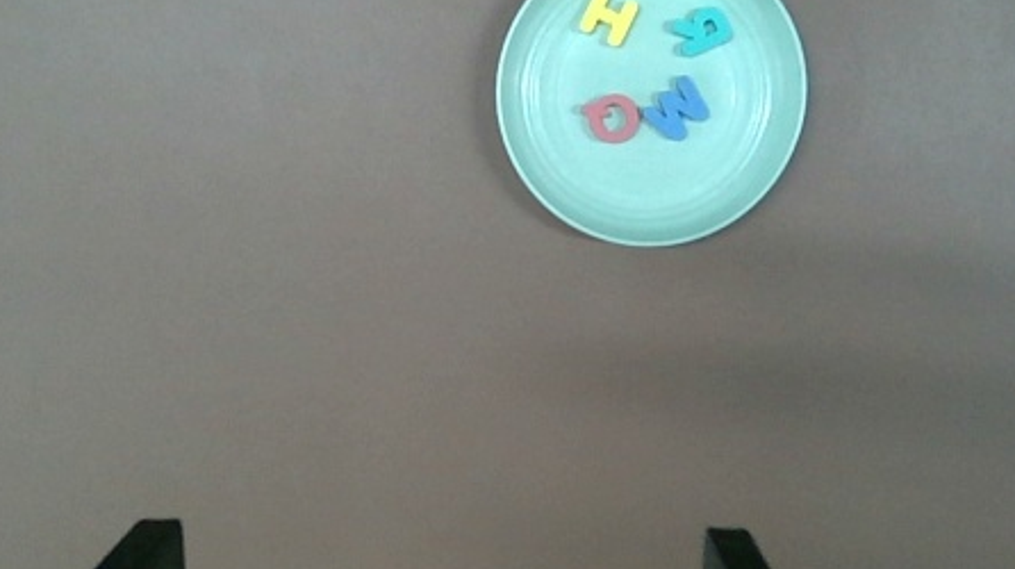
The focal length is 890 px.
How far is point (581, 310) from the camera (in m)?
0.614
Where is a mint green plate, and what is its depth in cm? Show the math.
Position in the image: (642, 192)
Endpoints: (497, 89), (804, 89)
Apparent span = 804 - 497 = 307 px
Actual span ~ 19.8 cm
Depth = focal length * actual span / apparent span = 890 * 19.8 / 307 = 57.4 cm
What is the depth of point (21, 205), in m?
0.610
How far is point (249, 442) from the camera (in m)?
0.630
